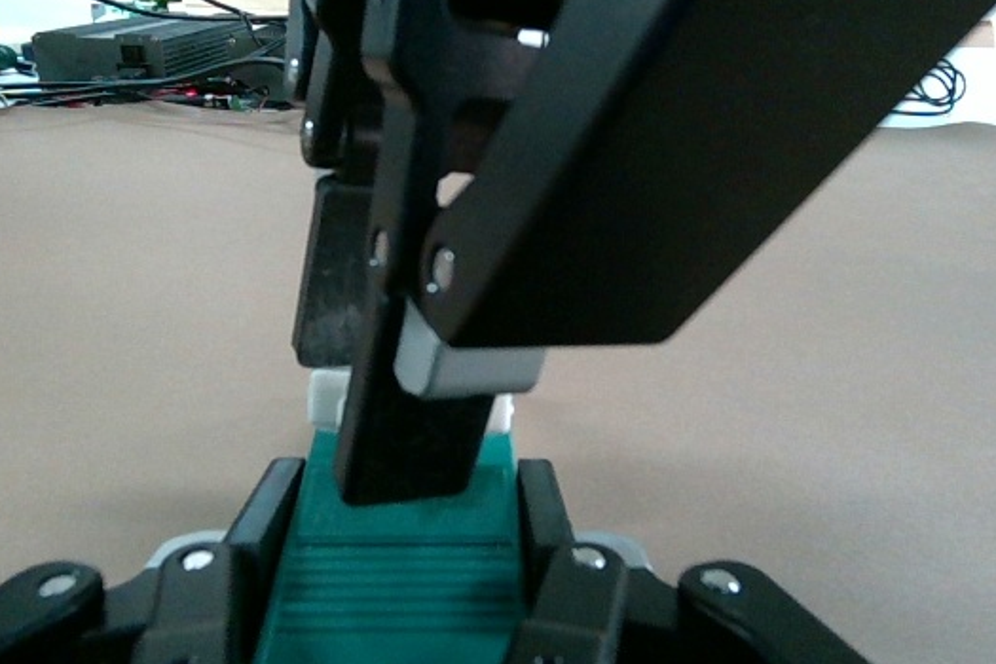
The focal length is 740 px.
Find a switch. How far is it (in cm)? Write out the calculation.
Position in the image: (387, 589)
Edges: (277, 567), (520, 562)
Apparent span = sqrt((520 - 277)^2 + (567 - 562)^2) = 243 px
True span: about 4.2 cm
Distance = focal length * true span / apparent span = 740 * 4.2 / 243 = 12.8 cm
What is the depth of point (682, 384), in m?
0.237
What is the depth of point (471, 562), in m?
0.129
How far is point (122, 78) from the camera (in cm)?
65.2
